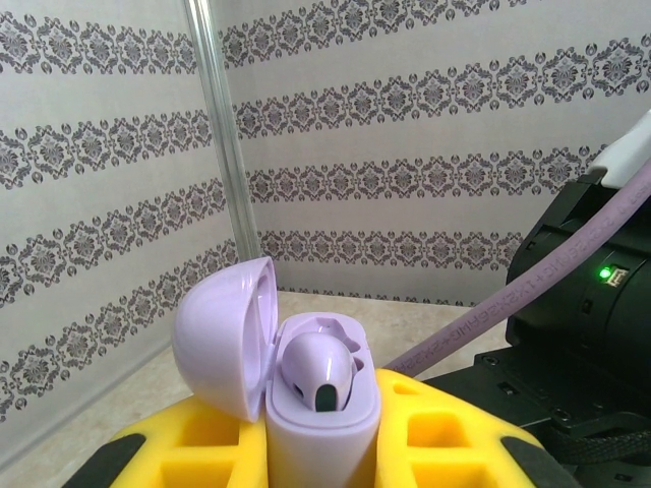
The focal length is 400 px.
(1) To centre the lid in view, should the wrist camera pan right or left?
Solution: left
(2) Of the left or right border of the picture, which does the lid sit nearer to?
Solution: left
